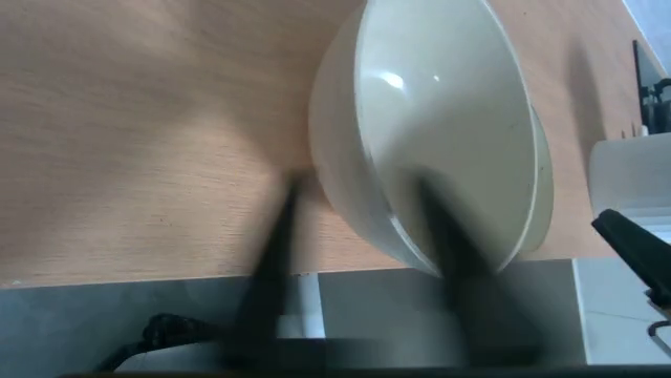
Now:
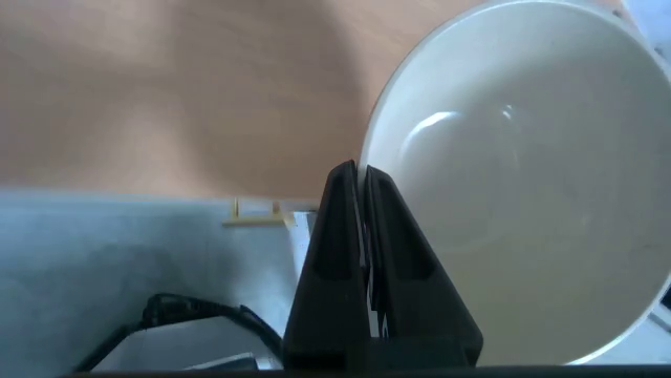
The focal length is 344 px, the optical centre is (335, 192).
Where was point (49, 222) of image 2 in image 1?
hidden
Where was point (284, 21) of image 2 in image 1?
[313, 86]
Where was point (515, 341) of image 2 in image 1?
out of view
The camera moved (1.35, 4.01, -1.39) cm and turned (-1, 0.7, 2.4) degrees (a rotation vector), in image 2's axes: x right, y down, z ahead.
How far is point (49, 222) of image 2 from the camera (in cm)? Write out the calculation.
Same point in image 1: hidden, so can't triangulate
Estimated depth ≈ 72.5 cm
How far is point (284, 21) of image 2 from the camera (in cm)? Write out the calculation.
Same point in image 1: (313, 86)
Lens distortion: small
With the camera's turn undone = (313, 86) rotated by (1, -0.7, -2.4) degrees = (304, 80)
Parallax in y = 80 - 21 = 59 px
Pixels from centre = 80 - 192 = -112 px
Depth = (focal length × move down - pixels from centre × move ahead) / parallax = (344 × 4.01 - (-112) × (-1.39)) / 59 = (1379.44 - 155.68) / 59 = 1223.76 / 59 = 20.7 cm
